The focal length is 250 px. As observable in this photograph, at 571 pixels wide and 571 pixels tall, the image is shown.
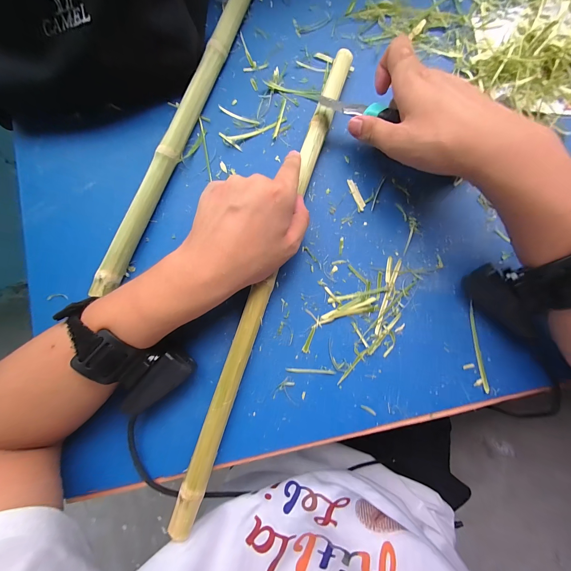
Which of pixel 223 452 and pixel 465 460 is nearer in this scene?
pixel 223 452

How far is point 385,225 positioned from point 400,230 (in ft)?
0.053

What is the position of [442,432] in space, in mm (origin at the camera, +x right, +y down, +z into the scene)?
(300, 280, 483)

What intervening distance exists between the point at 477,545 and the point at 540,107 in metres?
1.461

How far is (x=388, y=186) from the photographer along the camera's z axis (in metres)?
0.278

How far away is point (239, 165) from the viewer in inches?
11.59

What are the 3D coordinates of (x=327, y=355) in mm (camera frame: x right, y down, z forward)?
(42, 70, 255)

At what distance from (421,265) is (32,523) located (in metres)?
0.381

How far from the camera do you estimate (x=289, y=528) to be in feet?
0.841

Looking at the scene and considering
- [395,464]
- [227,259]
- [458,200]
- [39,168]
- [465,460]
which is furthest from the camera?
[465,460]

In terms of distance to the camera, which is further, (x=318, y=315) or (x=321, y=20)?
(x=321, y=20)

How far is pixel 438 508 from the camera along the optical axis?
1.367 feet

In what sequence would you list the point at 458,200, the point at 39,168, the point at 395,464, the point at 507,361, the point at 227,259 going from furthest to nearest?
the point at 395,464, the point at 39,168, the point at 458,200, the point at 507,361, the point at 227,259

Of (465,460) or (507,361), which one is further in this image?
(465,460)

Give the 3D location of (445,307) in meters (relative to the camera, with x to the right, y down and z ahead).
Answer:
(0.163, 0.022, 0.258)

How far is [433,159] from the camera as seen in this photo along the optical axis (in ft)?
0.690

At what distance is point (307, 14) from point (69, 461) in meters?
0.577

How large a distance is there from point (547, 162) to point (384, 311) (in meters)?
0.159

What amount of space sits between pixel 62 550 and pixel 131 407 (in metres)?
0.096

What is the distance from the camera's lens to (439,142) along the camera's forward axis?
0.664 ft

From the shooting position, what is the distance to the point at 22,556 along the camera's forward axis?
16.3 centimetres

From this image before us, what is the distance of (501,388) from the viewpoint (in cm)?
24.1

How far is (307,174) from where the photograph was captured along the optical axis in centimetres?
26.9
